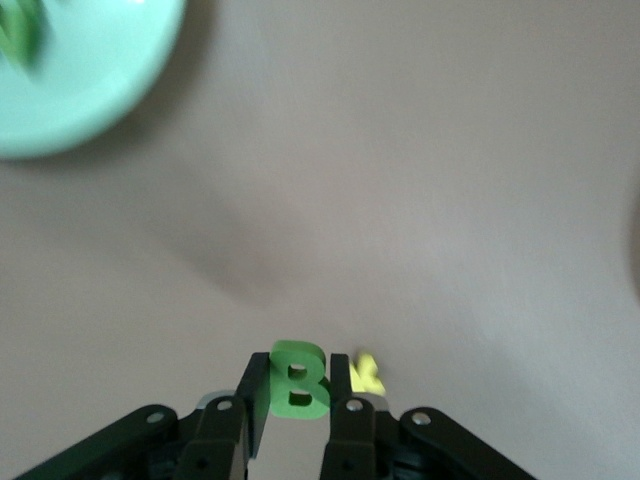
Checking: how far is the letters at (22, 34) from point (77, 189)? Answer: about 80 mm
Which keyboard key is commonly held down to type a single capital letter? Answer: The Shift key
Please give distance of point (454, 79) from the green plate at (70, 75). Answer: about 207 mm
As seen in the photo, which lies farther from the camera: the green plate at (70, 75) or point (484, 373)? Answer: point (484, 373)
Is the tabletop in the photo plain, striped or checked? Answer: Plain
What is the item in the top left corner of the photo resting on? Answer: A mint-coloured plate
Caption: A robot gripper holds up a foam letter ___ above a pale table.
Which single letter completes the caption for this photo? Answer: B
